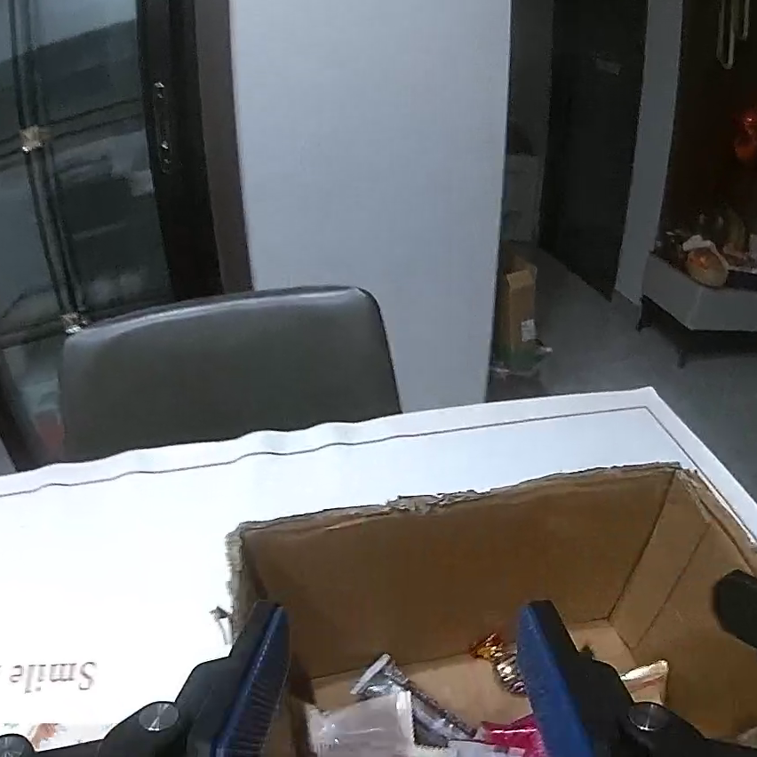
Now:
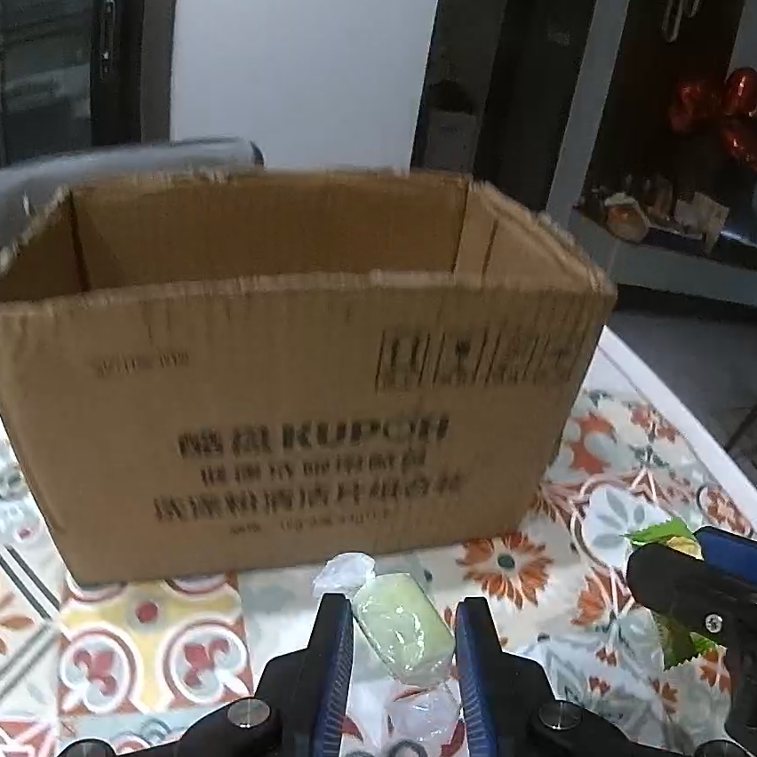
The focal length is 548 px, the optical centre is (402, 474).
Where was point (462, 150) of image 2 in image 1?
[528, 190]
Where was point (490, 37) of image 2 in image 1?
[542, 73]
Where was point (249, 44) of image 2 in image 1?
[318, 126]
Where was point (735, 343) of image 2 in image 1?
out of view
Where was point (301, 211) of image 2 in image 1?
[512, 527]
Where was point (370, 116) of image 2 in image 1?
[452, 195]
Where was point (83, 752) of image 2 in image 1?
on the gripper
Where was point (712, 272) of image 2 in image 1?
out of view
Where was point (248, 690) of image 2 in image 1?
out of view
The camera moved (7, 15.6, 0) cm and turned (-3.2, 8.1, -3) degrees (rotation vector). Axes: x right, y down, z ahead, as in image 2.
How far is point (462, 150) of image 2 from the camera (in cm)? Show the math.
Same point in image 1: (528, 190)
Lens distortion: too large to triangulate
Estimated depth ≈ 306.5 cm
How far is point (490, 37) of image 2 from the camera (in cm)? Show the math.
Same point in image 1: (542, 73)
Lens distortion: too large to triangulate
Estimated depth ≈ 255.1 cm
